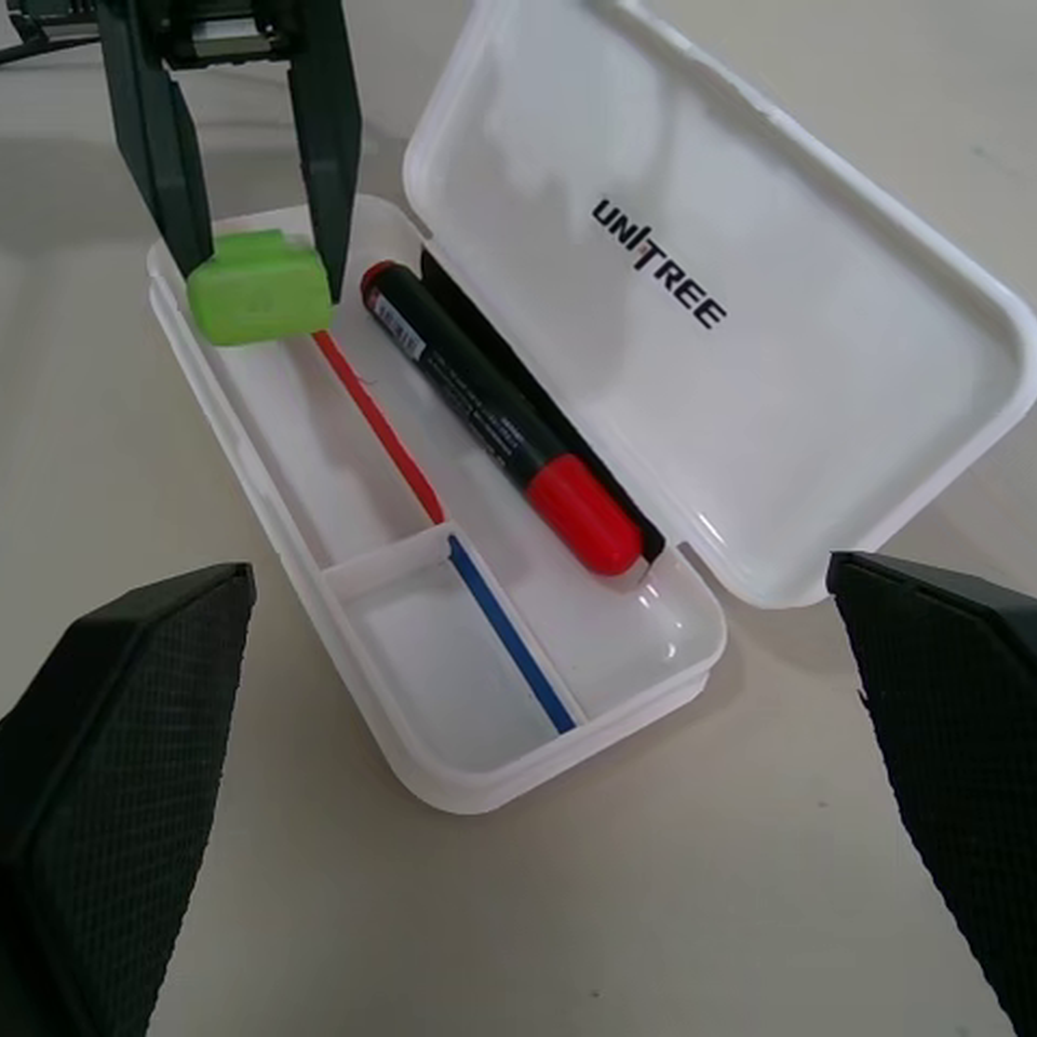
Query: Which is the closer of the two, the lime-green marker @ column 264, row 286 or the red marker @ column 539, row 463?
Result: The lime-green marker.
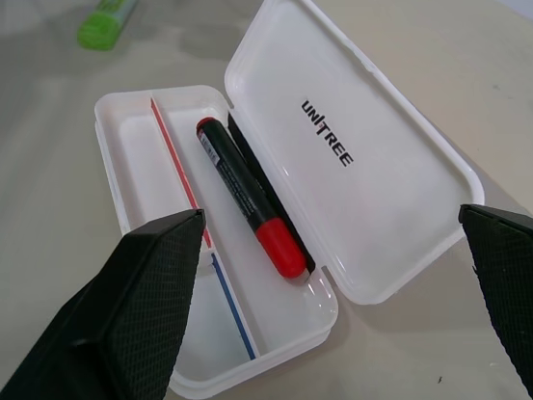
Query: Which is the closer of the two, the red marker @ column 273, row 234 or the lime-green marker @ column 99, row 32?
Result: The red marker.
